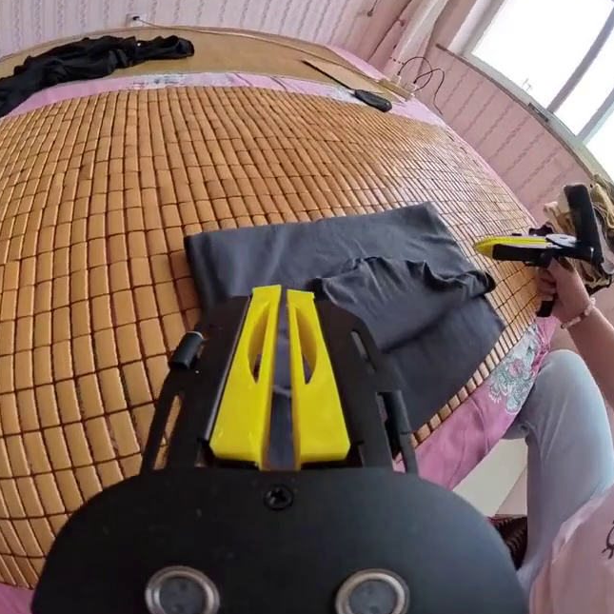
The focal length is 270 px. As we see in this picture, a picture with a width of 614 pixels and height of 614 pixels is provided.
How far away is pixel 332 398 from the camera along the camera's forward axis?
7.6 centimetres

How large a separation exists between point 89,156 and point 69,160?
0.126 ft

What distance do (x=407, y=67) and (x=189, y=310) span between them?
2112 mm

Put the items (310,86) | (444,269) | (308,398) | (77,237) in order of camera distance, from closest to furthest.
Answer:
(308,398) < (77,237) < (444,269) < (310,86)

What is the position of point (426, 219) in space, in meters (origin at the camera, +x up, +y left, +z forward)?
(0.154, -0.218, 0.441)

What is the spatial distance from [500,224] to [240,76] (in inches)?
33.59

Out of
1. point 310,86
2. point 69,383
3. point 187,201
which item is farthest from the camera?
point 310,86

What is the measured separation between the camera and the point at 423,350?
12.86 inches

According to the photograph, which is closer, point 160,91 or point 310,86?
point 160,91

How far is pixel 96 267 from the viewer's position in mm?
229

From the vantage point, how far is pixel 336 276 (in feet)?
1.078

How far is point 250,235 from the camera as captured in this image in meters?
0.308

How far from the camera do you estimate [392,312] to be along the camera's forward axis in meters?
0.337

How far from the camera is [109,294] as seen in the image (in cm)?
22.3

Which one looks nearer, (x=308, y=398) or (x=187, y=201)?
(x=308, y=398)

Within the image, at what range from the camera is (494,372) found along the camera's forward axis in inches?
14.42

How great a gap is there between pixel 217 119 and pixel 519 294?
74.2 cm

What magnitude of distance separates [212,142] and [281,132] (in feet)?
0.486

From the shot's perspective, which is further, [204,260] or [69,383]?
[204,260]

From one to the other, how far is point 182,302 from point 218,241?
76 millimetres

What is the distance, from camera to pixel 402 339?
0.322 m

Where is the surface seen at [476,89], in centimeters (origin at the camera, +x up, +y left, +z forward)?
(129.7, -108.0, 111.7)

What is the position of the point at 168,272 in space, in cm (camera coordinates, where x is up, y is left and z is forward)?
(3.5, 14.5, 25.8)
